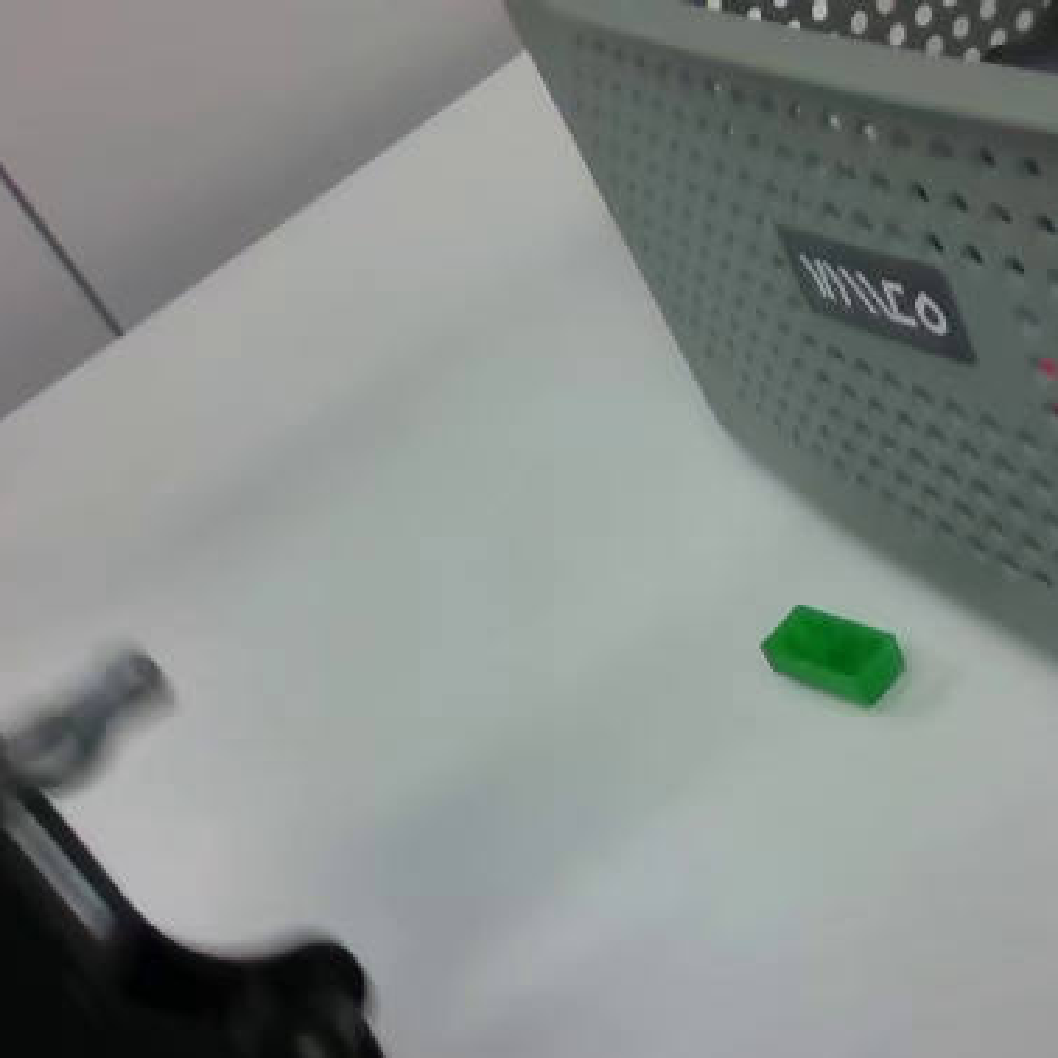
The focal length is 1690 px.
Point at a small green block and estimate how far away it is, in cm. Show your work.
Pixel: (849, 659)
Endpoints: (820, 690), (846, 619)
Apparent size = sqrt((846 - 820)^2 + (690 - 619)^2) = 76 px
Real size: about 1.8 cm
Distance from the camera = focal length * real size / apparent size = 1690 * 1.8 / 76 = 40.0 cm
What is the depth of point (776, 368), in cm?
39.7
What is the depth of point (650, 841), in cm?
39.2
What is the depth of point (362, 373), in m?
0.622
